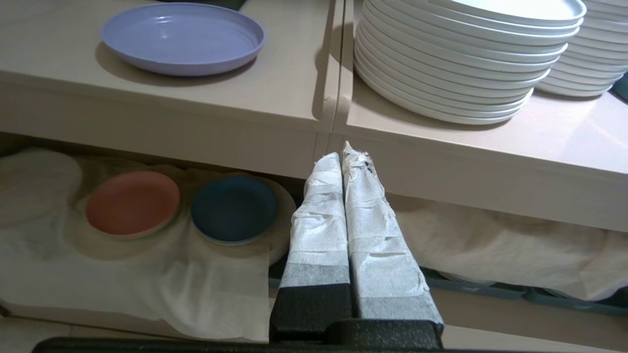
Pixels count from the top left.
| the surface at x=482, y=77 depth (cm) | 32.8 |
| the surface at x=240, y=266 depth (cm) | 66.9 |
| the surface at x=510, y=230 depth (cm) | 62.4 |
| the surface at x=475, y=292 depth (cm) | 78.7 |
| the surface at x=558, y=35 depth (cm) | 31.1 |
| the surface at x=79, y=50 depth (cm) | 37.6 |
